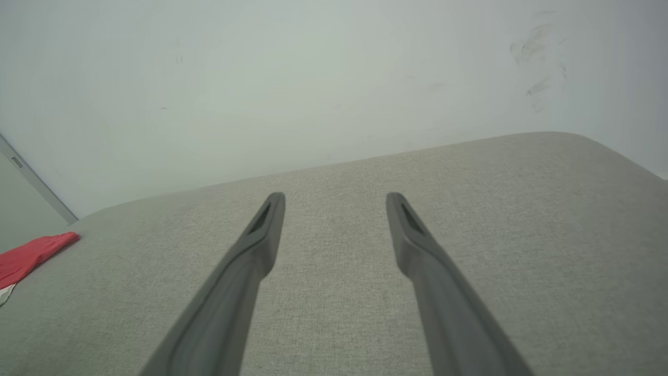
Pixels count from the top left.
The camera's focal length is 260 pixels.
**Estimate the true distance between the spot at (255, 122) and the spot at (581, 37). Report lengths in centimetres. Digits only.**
70.6

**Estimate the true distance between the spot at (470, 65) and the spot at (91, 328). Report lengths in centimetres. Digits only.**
73.7

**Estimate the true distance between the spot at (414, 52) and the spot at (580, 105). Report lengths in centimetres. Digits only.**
38.8

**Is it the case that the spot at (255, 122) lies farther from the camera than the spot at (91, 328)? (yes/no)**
yes

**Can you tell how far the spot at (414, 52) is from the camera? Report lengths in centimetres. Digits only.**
51.6

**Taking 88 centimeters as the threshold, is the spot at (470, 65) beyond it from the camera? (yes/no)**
no

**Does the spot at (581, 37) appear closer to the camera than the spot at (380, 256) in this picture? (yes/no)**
no

